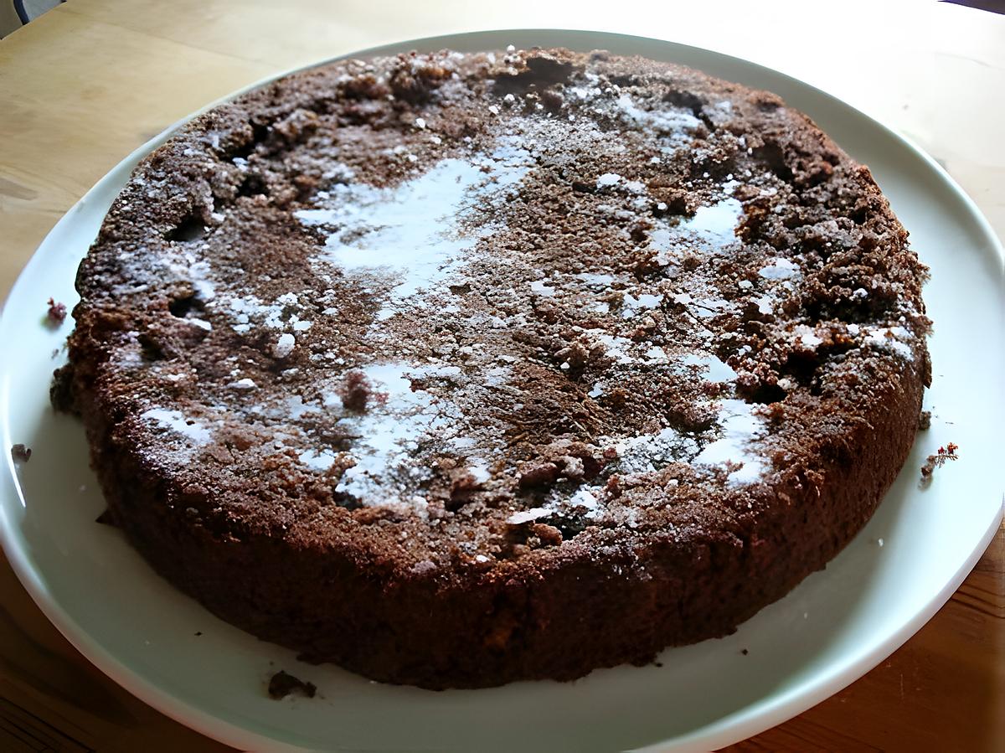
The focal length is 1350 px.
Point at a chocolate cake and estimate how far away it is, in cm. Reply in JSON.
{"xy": [493, 363], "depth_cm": 37.4}
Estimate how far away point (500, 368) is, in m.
0.372
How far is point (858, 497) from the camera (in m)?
0.351
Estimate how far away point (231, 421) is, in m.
0.362
